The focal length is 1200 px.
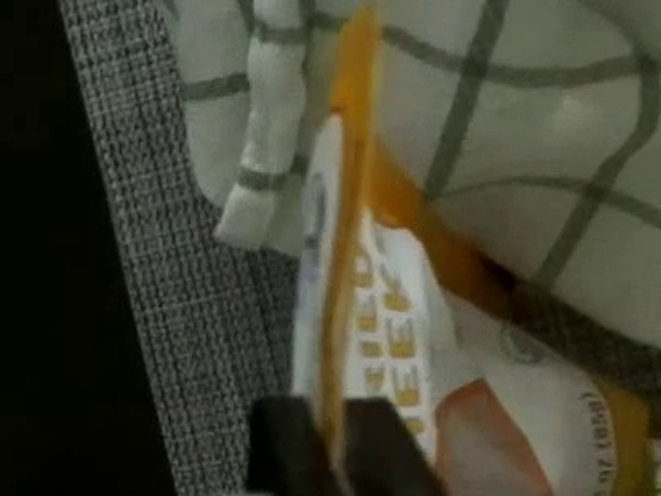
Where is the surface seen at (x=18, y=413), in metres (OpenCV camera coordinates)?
(-0.095, 0.050, 0.358)

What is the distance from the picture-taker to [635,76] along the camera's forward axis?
0.858ft

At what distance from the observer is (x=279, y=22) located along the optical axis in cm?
26.2

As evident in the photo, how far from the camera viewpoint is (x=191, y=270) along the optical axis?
0.344 metres

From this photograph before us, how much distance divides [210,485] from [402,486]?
0.684 ft

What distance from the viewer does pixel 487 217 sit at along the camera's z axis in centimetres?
27.5

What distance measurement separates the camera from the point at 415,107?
26.1 centimetres

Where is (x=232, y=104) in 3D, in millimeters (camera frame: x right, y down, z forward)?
(-23, -33, 283)

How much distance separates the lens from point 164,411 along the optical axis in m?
0.348

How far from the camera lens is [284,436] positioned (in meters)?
0.154

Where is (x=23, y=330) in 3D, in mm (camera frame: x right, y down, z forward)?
(-93, 25, 357)

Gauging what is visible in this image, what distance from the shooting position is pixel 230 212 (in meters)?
0.284

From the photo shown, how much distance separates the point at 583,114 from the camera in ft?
0.861
